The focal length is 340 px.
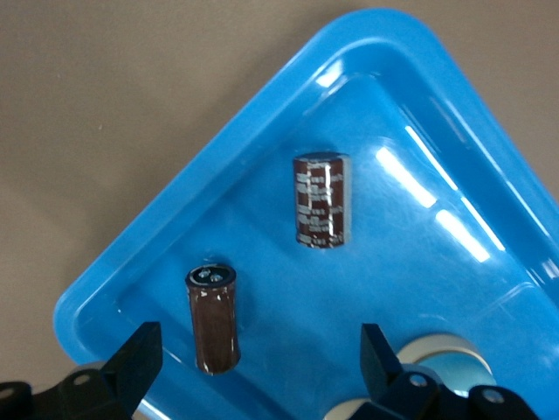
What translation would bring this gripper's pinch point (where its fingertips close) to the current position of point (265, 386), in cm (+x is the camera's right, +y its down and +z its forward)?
(-0.2, 6.2, 7.8)

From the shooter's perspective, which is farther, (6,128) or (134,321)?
(134,321)

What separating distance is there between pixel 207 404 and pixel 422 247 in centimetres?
17.7

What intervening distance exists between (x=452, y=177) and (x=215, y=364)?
0.175m

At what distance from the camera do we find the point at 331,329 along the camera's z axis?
8.83 inches

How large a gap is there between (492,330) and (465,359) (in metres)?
0.029

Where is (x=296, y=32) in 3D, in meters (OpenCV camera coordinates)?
(0.007, -0.091, 0.170)

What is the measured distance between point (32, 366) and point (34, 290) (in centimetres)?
6.5

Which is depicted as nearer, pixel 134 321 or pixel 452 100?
pixel 452 100

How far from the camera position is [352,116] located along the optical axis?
0.181 meters

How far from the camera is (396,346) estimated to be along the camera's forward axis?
227 millimetres

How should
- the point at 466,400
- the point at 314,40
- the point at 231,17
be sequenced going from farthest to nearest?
the point at 231,17 > the point at 314,40 > the point at 466,400

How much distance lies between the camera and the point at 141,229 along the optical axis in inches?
6.79

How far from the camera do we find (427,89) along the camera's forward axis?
0.152m

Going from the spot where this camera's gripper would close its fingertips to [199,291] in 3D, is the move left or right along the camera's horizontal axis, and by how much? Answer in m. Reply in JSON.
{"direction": "left", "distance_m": 0.035}

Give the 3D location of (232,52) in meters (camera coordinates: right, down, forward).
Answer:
(-0.026, -0.083, 0.174)

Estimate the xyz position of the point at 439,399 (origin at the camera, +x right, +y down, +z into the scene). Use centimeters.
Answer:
(4.6, 5.4, 9.8)

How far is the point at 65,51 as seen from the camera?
0.176 meters

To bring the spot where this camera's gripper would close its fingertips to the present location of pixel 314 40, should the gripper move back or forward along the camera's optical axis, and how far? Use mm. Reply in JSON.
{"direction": "back", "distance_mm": 23}

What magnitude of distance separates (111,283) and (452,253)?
0.656 ft

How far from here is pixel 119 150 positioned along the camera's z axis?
0.629ft

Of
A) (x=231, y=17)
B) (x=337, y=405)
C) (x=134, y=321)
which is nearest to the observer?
(x=231, y=17)

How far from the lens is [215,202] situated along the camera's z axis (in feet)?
0.645

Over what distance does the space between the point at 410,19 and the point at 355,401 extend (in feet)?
0.784

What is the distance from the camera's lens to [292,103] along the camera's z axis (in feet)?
0.500

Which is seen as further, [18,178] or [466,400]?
[18,178]

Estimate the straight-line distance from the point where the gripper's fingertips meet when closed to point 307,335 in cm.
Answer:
7.1
